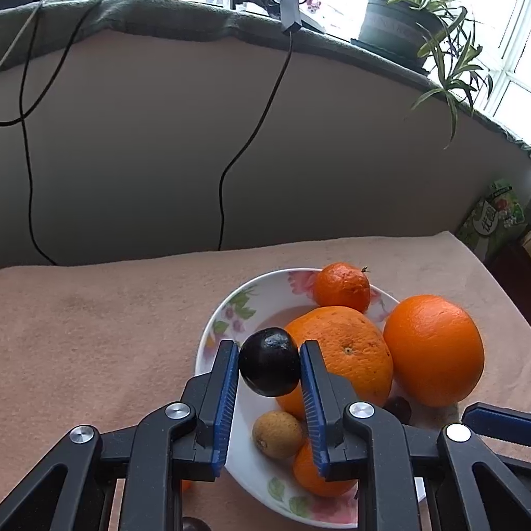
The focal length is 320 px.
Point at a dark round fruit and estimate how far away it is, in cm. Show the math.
Location: (268, 362)
Opposite edges: (264, 329), (273, 397)
Size in the image = √((273 - 264)² + (397 - 329)²) = 69 px
True size ≈ 2.6 cm
Distance = focal length × true size / size in the image = 320 × 2.6 / 69 = 12.1 cm
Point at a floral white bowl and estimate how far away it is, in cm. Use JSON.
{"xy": [274, 298], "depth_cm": 21.9}
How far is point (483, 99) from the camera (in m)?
1.499
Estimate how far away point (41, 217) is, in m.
0.300
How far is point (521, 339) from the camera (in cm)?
30.2
